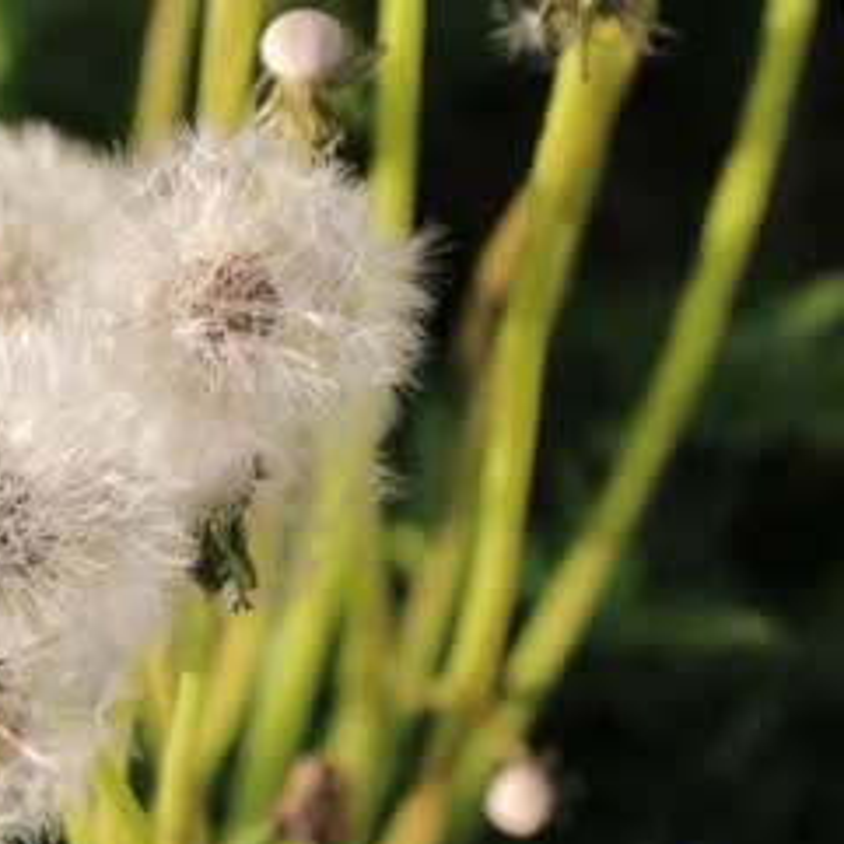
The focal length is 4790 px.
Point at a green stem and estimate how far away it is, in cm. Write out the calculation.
Location: (530, 344)
Opposite edges: (460, 702), (600, 29)
Size in the image = √((600 − 460)² + (702 − 29)²) = 687 px
True size ≈ 7.5 cm
Distance from the camera = focal length × true size ÷ size in the image = 4790 × 7.5 ÷ 687 = 52.3 cm
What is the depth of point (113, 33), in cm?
71.0
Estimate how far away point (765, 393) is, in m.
0.671
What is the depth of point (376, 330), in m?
0.445
